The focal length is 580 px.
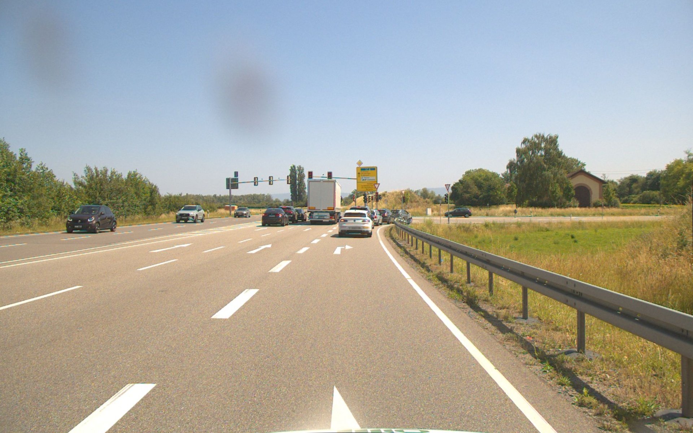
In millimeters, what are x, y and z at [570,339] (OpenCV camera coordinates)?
(2651, 1464, 7091)

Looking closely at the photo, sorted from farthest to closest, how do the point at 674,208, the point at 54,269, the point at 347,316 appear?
the point at 674,208, the point at 54,269, the point at 347,316

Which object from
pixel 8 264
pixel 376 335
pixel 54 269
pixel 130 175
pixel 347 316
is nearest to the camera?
pixel 376 335

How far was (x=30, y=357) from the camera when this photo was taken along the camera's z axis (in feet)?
19.7

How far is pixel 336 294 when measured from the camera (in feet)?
34.4

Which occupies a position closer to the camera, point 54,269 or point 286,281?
point 286,281

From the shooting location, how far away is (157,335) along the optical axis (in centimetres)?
711

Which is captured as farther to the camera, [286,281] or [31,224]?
[31,224]

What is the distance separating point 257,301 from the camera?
966 cm

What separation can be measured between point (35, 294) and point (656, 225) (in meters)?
18.1

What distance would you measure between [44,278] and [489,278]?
31.3ft

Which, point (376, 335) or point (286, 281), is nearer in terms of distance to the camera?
point (376, 335)

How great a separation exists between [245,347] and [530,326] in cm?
386

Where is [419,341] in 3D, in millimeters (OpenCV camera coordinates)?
(794, 1437, 6857)

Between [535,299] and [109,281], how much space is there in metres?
8.42

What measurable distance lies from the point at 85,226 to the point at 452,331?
3043cm

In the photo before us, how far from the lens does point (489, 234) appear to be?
64675 millimetres

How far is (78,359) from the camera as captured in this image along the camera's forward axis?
5988 millimetres

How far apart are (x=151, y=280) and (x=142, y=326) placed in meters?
4.94

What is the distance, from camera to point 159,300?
9682 mm

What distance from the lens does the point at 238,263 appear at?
1597 cm

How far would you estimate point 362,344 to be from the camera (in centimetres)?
663

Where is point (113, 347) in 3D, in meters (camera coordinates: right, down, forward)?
(-2.65, 1.42, 6.47)
